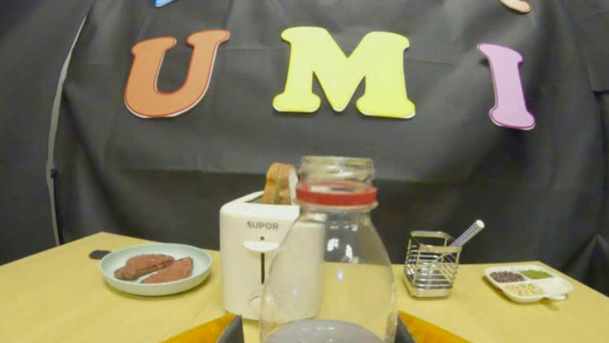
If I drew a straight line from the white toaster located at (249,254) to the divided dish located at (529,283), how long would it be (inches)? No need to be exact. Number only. 18
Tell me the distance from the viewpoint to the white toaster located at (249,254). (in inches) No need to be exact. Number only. 13
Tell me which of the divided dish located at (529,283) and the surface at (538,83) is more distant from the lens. surface at (538,83)
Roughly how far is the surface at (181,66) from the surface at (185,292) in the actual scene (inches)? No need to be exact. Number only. 27
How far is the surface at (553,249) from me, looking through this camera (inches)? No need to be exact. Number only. 24
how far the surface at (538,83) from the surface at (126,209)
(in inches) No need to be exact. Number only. 50
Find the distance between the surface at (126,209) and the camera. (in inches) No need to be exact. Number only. 28
